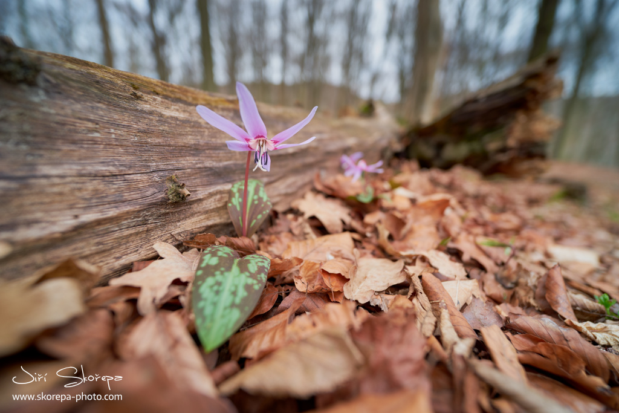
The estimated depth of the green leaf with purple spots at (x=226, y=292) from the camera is 14.3 centimetres.
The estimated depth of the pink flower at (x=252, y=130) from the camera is 17.3 centimetres.
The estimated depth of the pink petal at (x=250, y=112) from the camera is 16.2 centimetres.
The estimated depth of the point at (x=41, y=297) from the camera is 11.3 centimetres.
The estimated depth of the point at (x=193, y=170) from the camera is 21.3 centimetres.
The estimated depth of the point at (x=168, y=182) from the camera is 19.2 centimetres.
